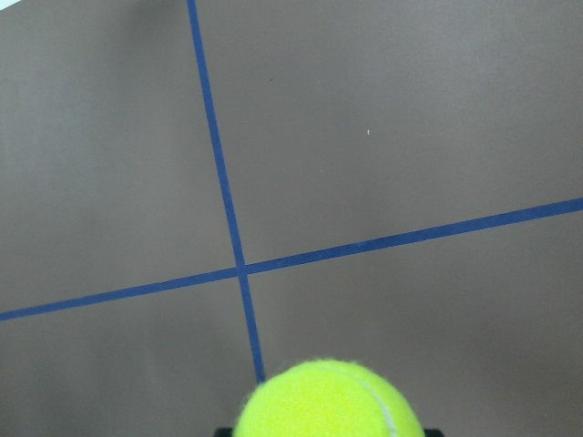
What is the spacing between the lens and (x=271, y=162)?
1.399 feet

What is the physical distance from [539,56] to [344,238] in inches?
9.01

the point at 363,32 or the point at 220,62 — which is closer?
the point at 363,32

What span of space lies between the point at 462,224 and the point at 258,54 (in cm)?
26.4

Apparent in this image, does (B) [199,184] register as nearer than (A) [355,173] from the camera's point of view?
No

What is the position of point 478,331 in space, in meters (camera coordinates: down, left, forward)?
(0.099, -0.160, 0.360)

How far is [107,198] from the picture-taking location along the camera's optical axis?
48.6 cm

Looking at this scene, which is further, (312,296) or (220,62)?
(220,62)

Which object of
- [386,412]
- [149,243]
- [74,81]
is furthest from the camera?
[74,81]

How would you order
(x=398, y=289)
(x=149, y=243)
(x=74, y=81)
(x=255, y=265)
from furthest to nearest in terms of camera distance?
(x=74, y=81), (x=149, y=243), (x=255, y=265), (x=398, y=289)

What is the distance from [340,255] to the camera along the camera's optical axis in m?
0.40

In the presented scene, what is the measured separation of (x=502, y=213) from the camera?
36.0 cm

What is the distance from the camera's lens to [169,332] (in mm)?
453

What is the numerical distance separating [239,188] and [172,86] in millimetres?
143

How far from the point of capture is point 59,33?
52.1 cm

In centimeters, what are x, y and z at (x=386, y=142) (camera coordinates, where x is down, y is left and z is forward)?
(-7.0, -8.9, 39.2)

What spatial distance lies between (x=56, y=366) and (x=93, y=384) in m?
0.06

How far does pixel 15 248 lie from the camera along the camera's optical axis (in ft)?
1.73

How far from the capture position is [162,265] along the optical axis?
1.507ft

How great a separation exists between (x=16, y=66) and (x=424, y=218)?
1.768ft

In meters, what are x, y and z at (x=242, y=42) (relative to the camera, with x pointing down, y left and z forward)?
(-0.184, 0.052, 0.443)

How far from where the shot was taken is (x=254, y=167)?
0.43m

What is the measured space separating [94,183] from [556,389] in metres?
0.51
